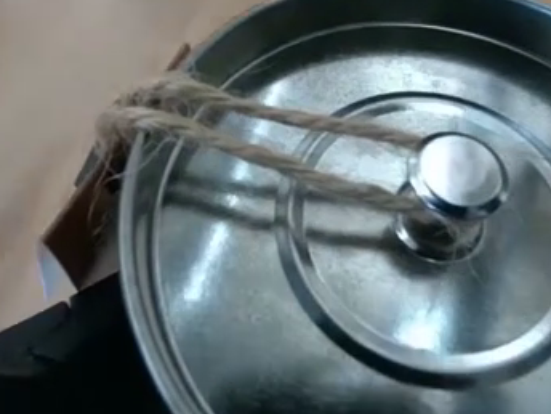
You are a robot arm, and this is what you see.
Q: Move the end effector until it points at the lid at pixel (x=449, y=211) — how far in each direction, sideways and vertical, in cm?
A: 0.7 centimetres right, then 2.1 centimetres up
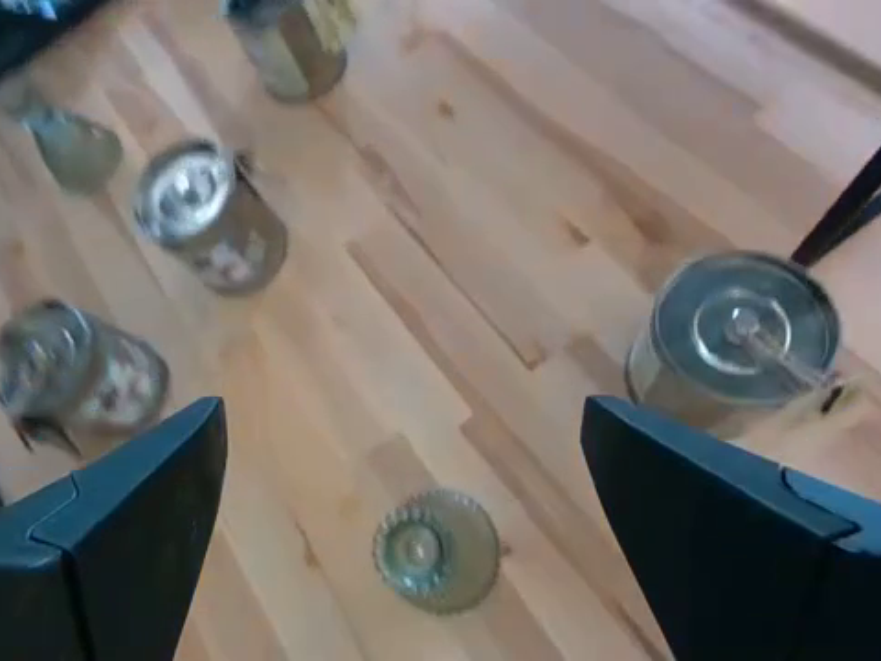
Q: Move the end effector until it points at the green holder at pixel (x=434, y=548) — how far in each direction, sideways and vertical, in cm?
A: 2.2 centimetres right, then 13.5 centimetres down
